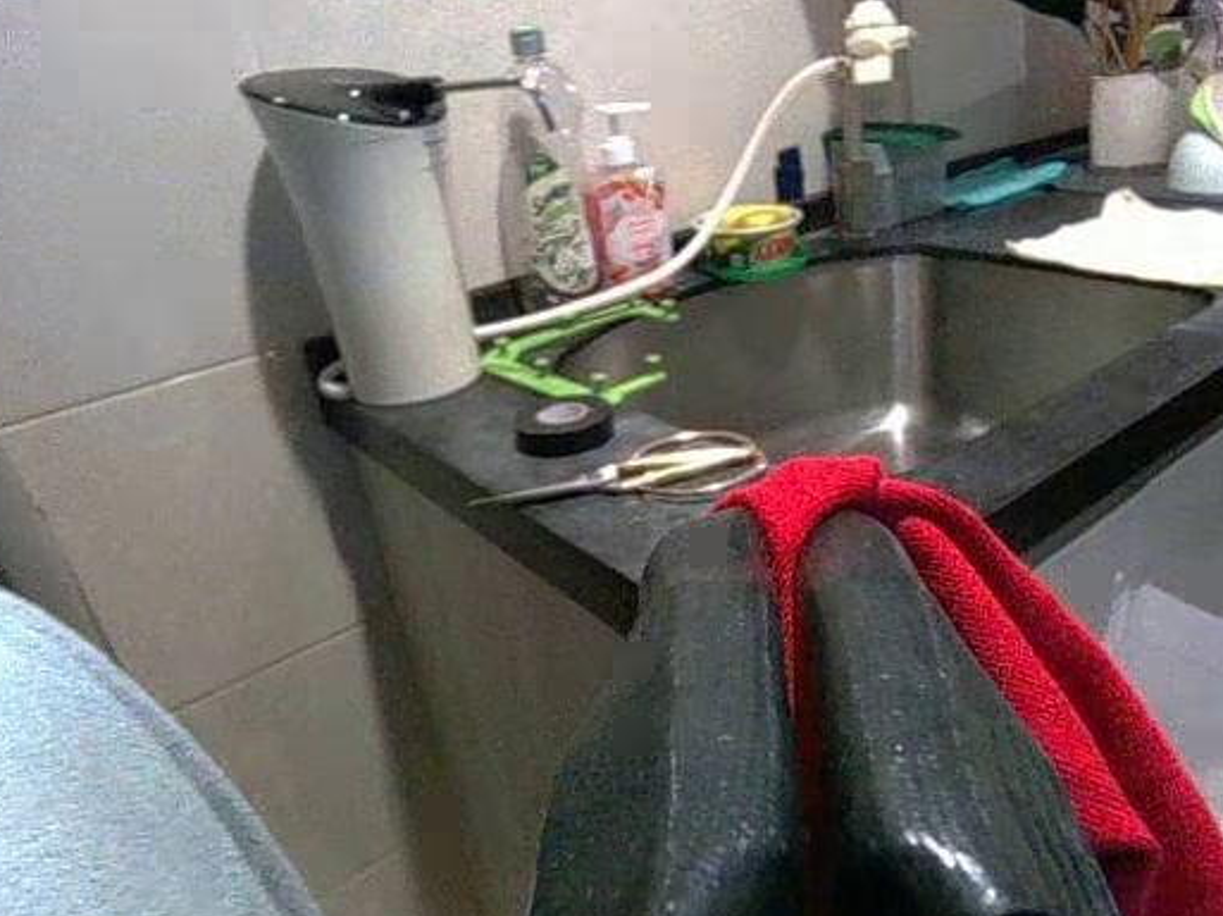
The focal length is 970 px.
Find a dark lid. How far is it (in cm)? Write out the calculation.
Position in the image: (337, 94)
Endpoints: (241, 88), (443, 103)
Size in the image = √((443 - 241)² + (103 - 88)²) = 203 px
Physical size ≈ 14.3 cm
Depth = focal length × physical size / size in the image = 970 × 14.3 / 203 = 68.3 cm
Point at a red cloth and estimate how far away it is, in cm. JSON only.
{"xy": [1135, 845], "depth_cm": 8.2}
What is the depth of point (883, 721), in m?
0.064
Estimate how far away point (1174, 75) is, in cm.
114.2
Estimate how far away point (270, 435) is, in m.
0.832
